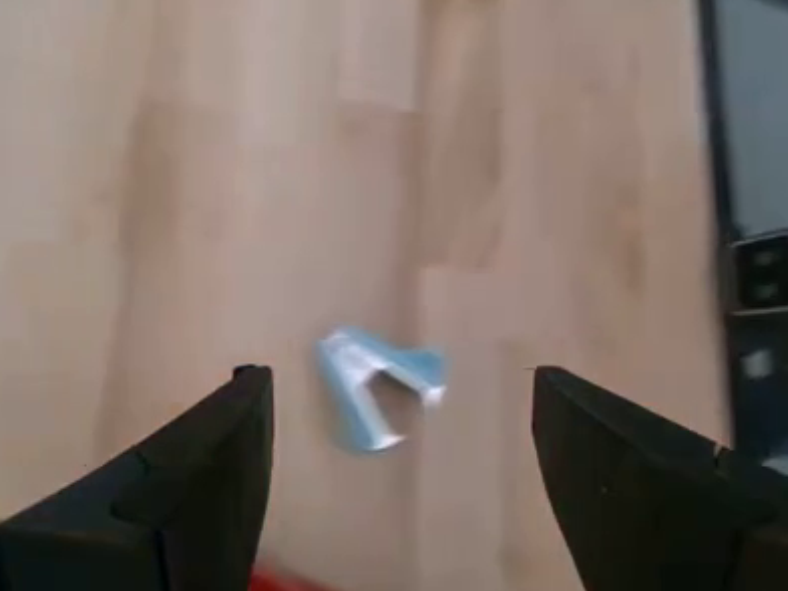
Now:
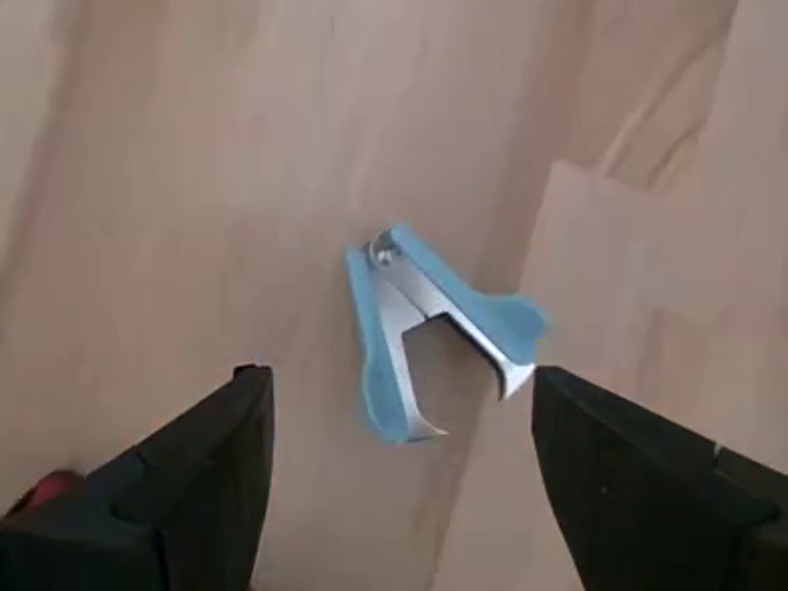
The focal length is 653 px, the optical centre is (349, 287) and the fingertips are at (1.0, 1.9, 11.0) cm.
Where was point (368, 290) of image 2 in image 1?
[333, 363]
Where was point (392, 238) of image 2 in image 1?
[342, 330]
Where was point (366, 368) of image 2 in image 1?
[340, 412]
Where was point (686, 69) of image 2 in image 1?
[483, 197]
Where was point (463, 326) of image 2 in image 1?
[391, 374]
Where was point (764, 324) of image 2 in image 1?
[565, 332]
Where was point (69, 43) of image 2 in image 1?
[129, 257]
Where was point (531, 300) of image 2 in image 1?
[429, 349]
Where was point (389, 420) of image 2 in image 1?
[365, 436]
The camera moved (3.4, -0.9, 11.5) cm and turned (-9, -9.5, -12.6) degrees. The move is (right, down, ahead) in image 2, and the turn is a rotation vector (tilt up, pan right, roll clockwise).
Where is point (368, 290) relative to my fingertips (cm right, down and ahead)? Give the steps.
In image 1: (333, 363)
Lens distortion: small
Without the rotation = (333, 363) rotated by (9, 9.5, 12.6) degrees = (436, 267)
Disparity in x = 436 − 368 = 68 px
Pixels from centre = 436 − 349 = 87 px
Depth = (focal length × move right − pixels from centre × move ahead) ÷ disparity = (653 × 3.4 − 87 × 11.5) ÷ 68 = (2220.2 − 1000.5) ÷ 68 = 1219.7 ÷ 68 = 17.9 cm
Right of the camera = (x − centre x) × depth ÷ focal length = (368 − 349) × 17.9 ÷ 653 = 0.5 cm
Down from the camera = (y − centre y) × depth ÷ focal length = (290 − 287) × 17.9 ÷ 653 = 0.1 cm
From the fingertips = (right, down, depth) − fingertips = (0.5, 0.1, 17.9) − (1.0, 1.9, 11.0) = (-0.5, -1.8, 6.9) cm
Between the fingers? no
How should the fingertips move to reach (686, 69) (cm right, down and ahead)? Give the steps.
In image 1: (483, 197)
Lens distortion: small
Without the rotation = (483, 197) rotated by (9, 9.5, 12.6) degrees = (637, 129)
Disparity in y = 129 − 69 = 60 px
Pixels from centre = 129 − 287 = -158 px
Depth = (focal length × move down − pixels from centre × move ahead) ÷ disparity = (653 × (-0.9) − (-158) × 11.5) ÷ 60 = (-587.7 − (-1817)) ÷ 60 = 1229.3 ÷ 60 = 20.5 cm
Right of the camera = (x − centre x) × depth ÷ focal length = (686 − 349) × 20.5 ÷ 653 = 10.6 cm
Down from the camera = (y − centre y) × depth ÷ focal length = (69 − 287) × 20.5 ÷ 653 = -6.8 cm
From the fingertips = (right, down, depth) − fingertips = (10.6, -6.8, 20.5) − (1.0, 1.9, 11.0) = (9.6, -8.7, 9.5) cm
Between the fingers? no
